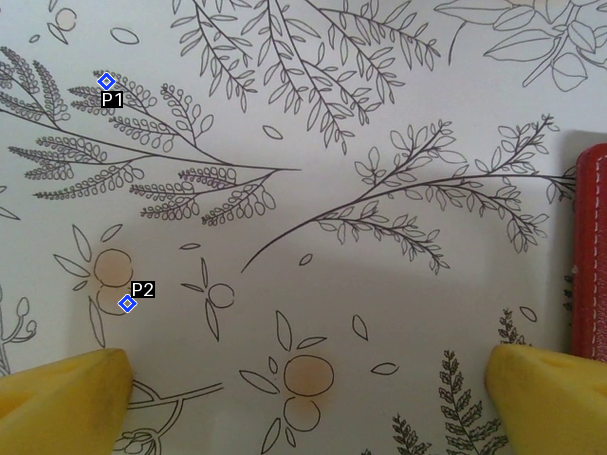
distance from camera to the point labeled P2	9.6 centimetres
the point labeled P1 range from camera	9.7 centimetres
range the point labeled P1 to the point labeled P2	5.9 centimetres
